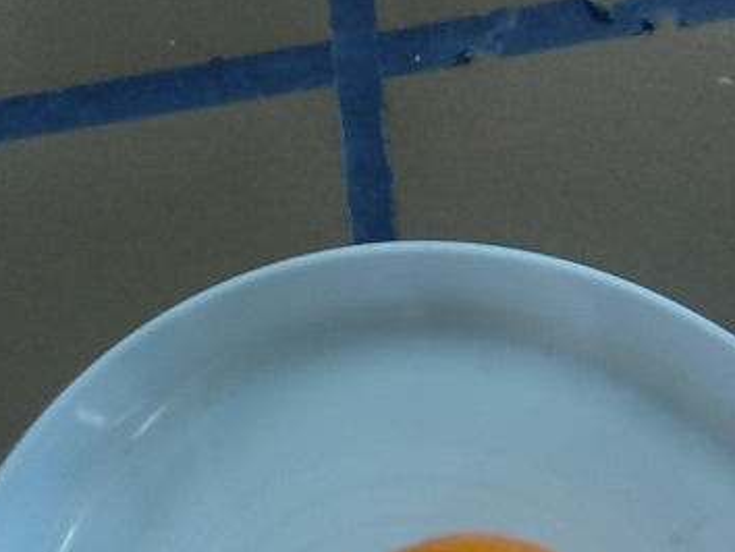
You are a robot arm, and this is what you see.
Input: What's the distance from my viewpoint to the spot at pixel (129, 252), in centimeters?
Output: Maybe 20.5 centimeters.
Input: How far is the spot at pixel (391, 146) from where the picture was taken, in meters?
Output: 0.193 meters from the camera.
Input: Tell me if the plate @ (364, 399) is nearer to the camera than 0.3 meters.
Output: yes
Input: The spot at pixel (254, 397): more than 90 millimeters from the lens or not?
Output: yes
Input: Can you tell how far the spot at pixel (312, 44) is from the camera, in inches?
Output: The spot at pixel (312, 44) sits about 7.9 inches away.
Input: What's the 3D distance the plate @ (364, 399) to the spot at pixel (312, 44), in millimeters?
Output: The distance is about 74 millimeters.
